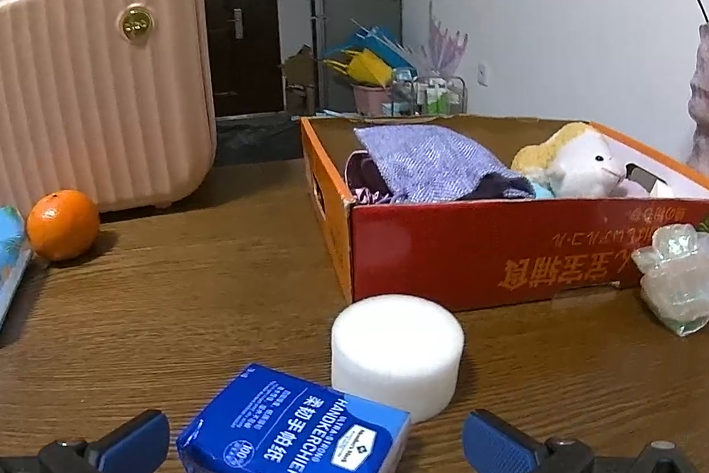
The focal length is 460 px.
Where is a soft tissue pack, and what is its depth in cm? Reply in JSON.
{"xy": [311, 454], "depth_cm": 15.3}
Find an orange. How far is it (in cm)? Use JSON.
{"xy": [64, 220], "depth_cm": 32.2}
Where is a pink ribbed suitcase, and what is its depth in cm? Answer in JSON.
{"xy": [78, 81], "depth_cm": 32.5}
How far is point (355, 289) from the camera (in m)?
0.244
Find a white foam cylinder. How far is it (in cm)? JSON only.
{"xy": [397, 349], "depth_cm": 19.1}
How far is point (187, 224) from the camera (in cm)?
38.6
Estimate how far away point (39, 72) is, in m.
0.312
